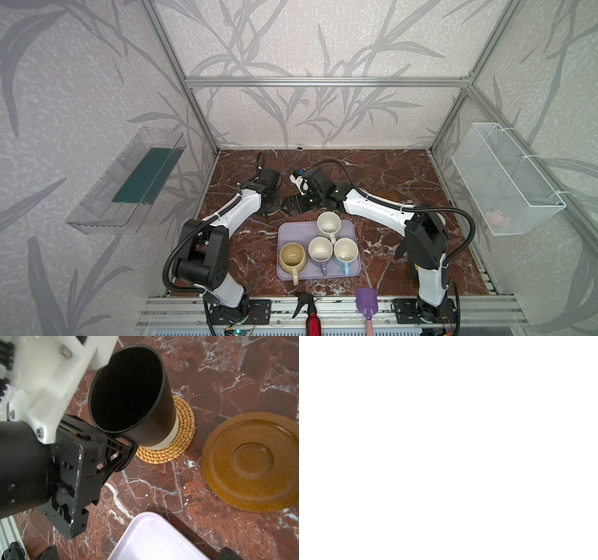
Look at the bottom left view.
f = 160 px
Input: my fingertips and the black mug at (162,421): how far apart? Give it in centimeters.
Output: 12.2
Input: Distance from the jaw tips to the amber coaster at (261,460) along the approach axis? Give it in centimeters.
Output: 10.3
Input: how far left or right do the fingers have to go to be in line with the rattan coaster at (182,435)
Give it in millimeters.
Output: 70 to the right
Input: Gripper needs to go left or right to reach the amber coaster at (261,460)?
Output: right
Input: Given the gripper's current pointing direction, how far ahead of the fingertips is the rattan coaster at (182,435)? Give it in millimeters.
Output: 164
